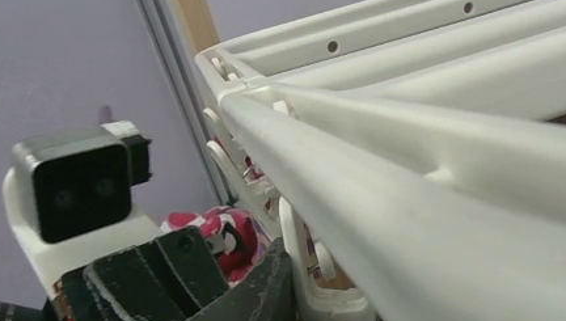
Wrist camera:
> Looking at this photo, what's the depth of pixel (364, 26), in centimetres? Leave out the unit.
30.2
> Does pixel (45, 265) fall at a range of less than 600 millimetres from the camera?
yes
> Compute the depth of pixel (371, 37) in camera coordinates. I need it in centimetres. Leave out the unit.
30.1
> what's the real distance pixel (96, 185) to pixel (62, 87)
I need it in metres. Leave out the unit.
0.624
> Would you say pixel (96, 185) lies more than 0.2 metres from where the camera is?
yes
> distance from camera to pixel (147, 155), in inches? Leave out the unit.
10.5
